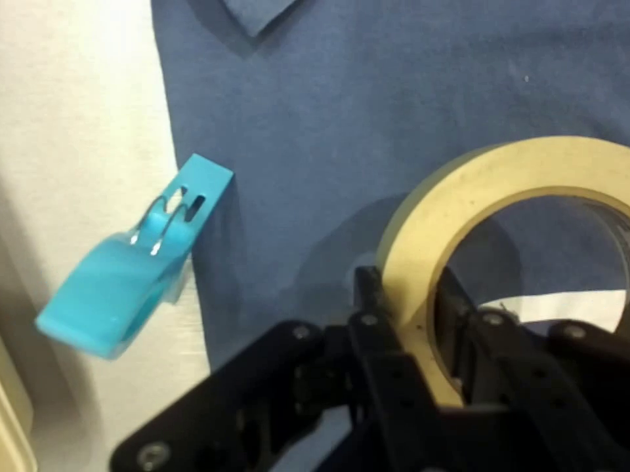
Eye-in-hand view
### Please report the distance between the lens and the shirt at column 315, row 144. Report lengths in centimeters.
23.6 centimeters

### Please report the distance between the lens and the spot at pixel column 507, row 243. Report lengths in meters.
0.249 meters

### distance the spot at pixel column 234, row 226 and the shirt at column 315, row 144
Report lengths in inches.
2.3 inches

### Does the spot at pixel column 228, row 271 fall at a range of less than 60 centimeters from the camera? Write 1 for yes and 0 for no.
1

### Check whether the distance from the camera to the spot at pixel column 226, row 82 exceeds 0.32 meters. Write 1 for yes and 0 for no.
0

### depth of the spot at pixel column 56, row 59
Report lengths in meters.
0.229 meters

